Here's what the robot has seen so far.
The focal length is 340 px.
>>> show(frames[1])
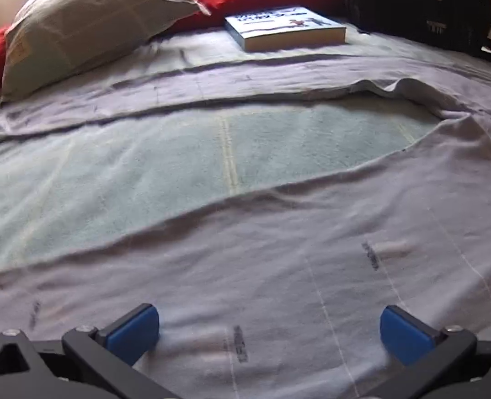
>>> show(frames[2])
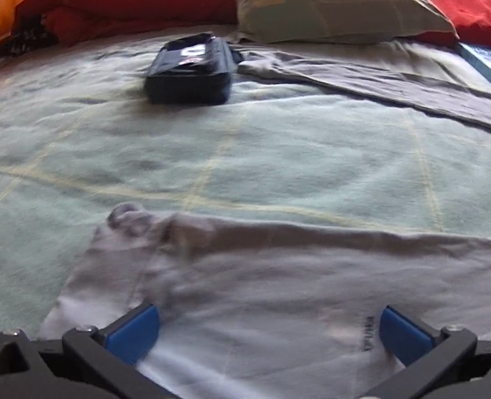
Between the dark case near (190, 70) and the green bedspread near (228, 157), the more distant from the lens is the dark case.
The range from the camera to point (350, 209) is 202 millimetres.
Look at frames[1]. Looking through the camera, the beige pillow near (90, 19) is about 538 millimetres away.
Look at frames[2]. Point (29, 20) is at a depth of 712 millimetres.
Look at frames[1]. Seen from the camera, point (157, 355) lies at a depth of 135 millimetres.
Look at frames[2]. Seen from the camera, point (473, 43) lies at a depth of 619 millimetres.
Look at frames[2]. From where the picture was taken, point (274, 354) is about 132 millimetres away.
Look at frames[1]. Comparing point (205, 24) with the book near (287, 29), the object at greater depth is point (205, 24).
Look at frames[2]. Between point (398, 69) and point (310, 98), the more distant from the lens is point (398, 69).
